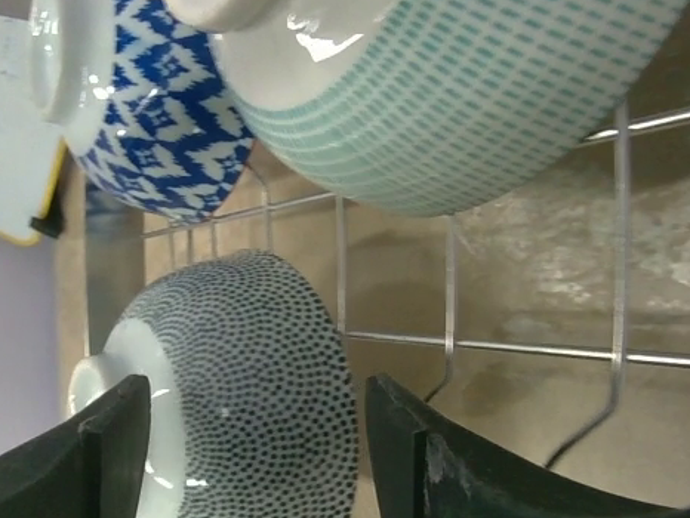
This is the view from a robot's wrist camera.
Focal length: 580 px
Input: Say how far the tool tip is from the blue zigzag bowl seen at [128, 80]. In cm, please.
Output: My estimate: 11 centimetres.
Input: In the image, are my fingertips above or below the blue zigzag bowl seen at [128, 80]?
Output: The fingertips appear below the blue zigzag bowl seen at [128, 80] in the image.
